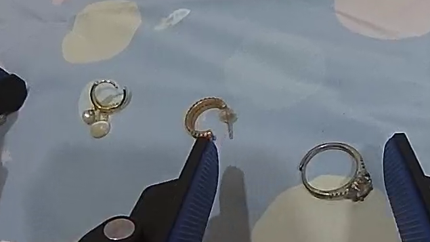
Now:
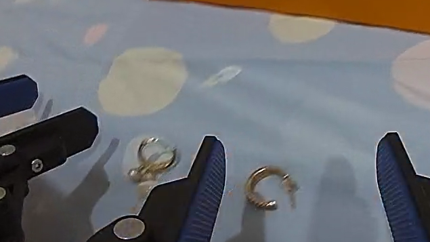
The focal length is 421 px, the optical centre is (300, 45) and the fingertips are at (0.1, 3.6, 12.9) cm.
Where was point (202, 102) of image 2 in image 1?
[153, 44]
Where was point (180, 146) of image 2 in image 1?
[130, 86]
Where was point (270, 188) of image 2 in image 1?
[210, 120]
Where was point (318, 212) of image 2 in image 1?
[256, 143]
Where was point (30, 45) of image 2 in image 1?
[5, 13]
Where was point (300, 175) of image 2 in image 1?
[239, 106]
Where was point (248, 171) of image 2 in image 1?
[188, 105]
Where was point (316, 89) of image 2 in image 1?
[261, 23]
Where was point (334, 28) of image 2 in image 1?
out of view
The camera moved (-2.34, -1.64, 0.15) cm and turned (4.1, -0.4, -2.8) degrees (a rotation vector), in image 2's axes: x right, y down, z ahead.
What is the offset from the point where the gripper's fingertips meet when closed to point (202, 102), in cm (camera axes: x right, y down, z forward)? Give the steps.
Match in image 1: (153, 44)
Lens distortion: too large to triangulate
Depth by eye: about 19.2 cm
Right of the camera: about -4.6 cm
Down from the camera: about 2.7 cm
Offset = (right, down, depth) - fingertips = (-4.6, 2.7, 19.2) - (0.1, 3.6, 12.9) = (-4.7, -0.9, 6.3) cm
Between the fingers? no
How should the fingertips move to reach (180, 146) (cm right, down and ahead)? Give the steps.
Match in image 1: (130, 86)
Lens distortion: too large to triangulate
Depth by eye: about 17.5 cm
Right of the camera: about -5.2 cm
Down from the camera: about 4.4 cm
Offset = (right, down, depth) - fingertips = (-5.2, 4.4, 17.5) - (0.1, 3.6, 12.9) = (-5.3, 0.8, 4.6) cm
Between the fingers? no
